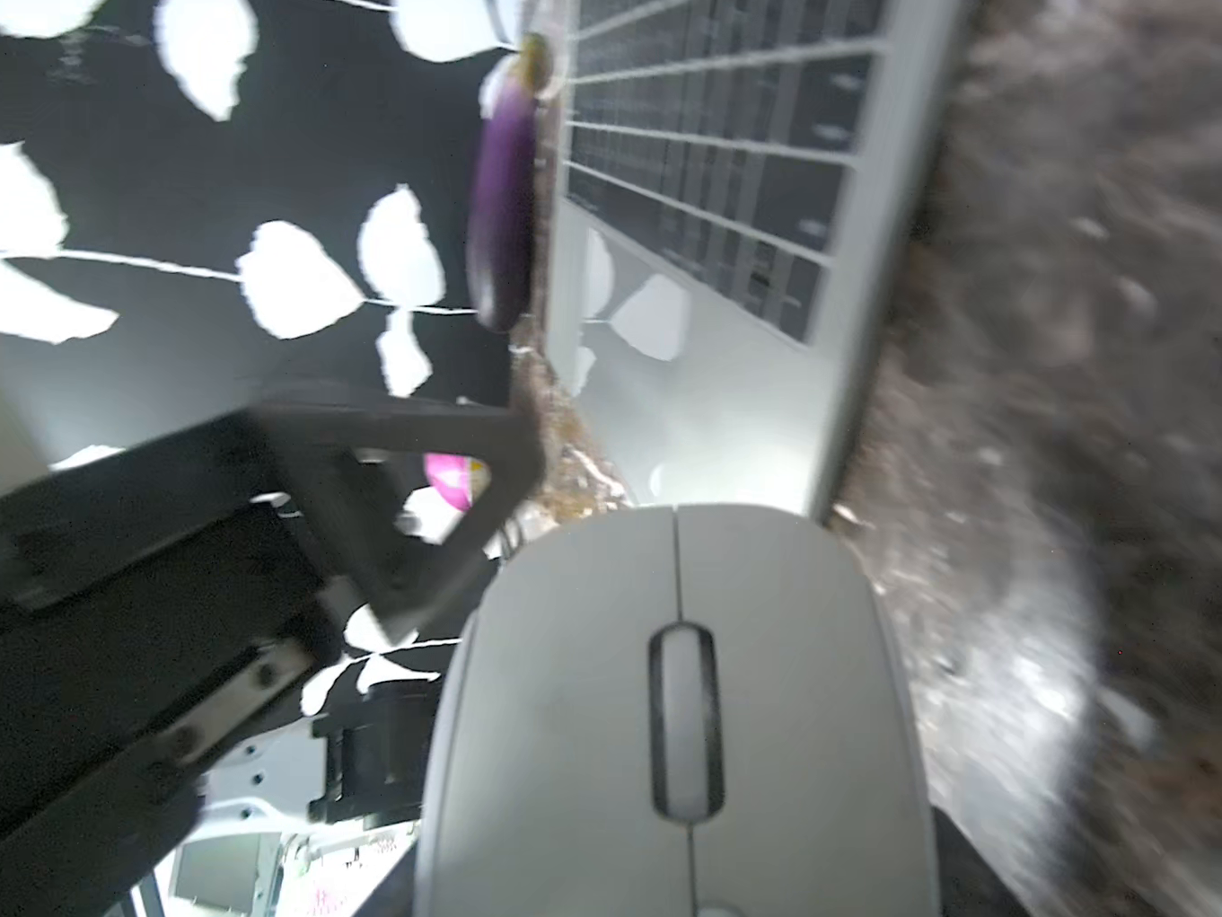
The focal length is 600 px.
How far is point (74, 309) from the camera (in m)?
0.52
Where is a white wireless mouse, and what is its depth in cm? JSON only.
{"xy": [678, 835], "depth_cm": 6.7}
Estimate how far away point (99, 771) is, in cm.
12.0
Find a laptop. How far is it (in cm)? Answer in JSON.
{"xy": [756, 46], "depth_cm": 15.4}
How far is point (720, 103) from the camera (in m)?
0.17
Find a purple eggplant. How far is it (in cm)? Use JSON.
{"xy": [505, 188], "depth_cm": 46.3}
